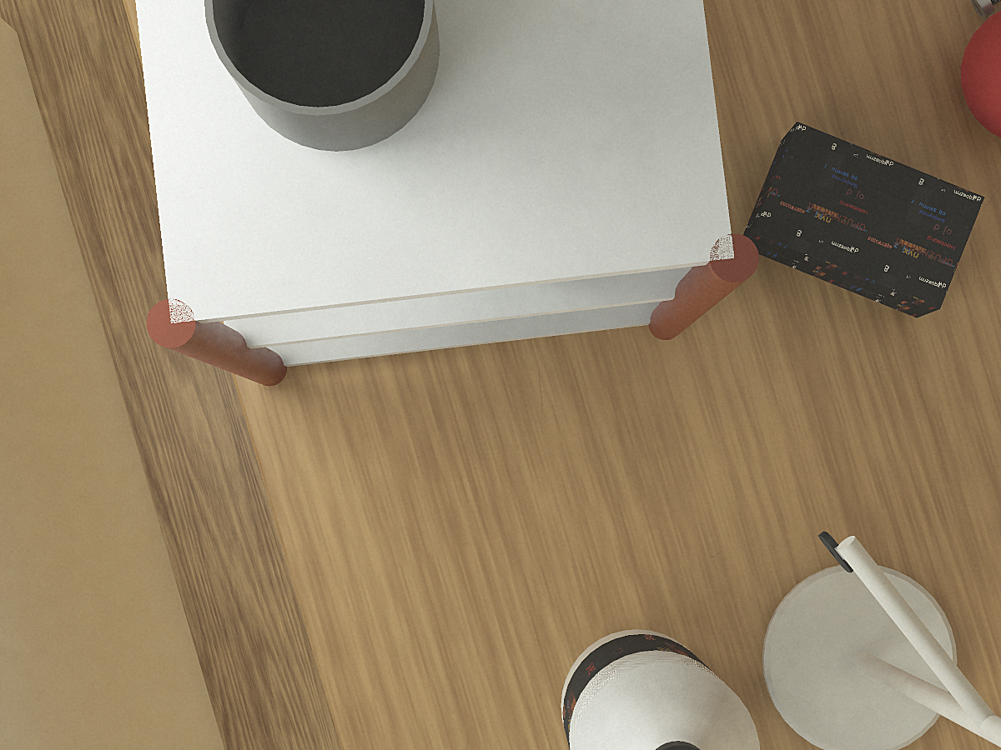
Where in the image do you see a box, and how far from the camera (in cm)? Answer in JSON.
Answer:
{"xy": [862, 221], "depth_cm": 121.8}

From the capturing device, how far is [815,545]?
1280mm

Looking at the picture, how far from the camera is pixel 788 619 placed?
4.149 ft

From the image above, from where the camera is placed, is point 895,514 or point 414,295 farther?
point 895,514

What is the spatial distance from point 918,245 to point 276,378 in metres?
0.366

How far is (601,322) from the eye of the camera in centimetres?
126.9

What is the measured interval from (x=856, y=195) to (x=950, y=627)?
0.256 m

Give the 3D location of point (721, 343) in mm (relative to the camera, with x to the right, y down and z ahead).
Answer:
(129, -18, 1286)

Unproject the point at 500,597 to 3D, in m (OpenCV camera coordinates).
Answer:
(0.000, 0.129, 1.279)

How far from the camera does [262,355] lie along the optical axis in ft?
3.787

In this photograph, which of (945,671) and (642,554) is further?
(642,554)

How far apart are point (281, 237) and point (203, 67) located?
0.252 feet

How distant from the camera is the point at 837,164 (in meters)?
1.220

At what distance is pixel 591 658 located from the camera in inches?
47.45

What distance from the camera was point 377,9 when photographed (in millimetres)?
905

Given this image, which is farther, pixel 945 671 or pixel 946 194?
pixel 946 194

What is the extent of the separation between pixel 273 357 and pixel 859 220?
0.331 m

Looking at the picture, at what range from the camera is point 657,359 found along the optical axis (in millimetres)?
1285
